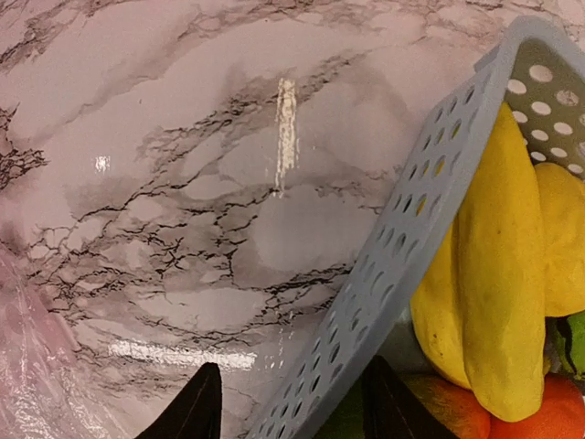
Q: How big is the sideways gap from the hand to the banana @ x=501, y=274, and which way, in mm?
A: right: 72
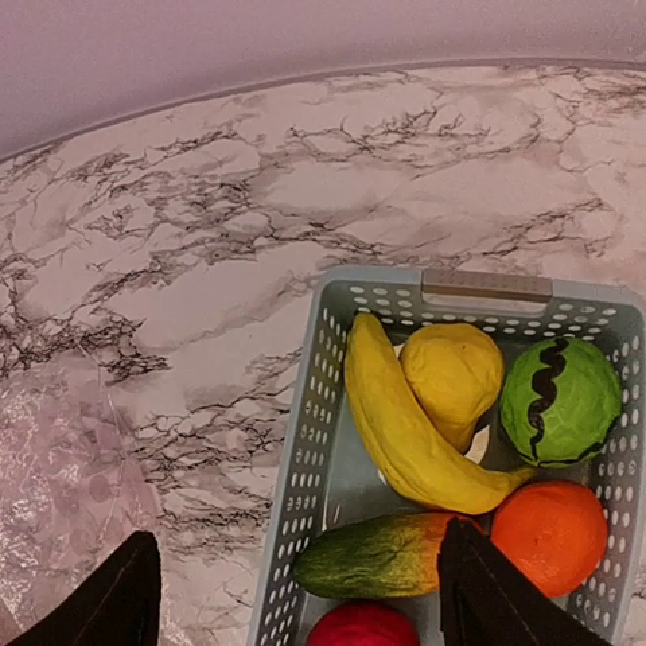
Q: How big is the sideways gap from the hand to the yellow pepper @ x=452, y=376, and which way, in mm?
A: right: 94
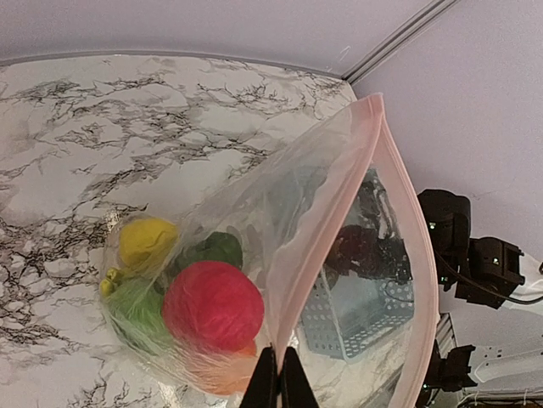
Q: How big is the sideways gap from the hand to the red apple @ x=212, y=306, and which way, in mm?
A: left: 47
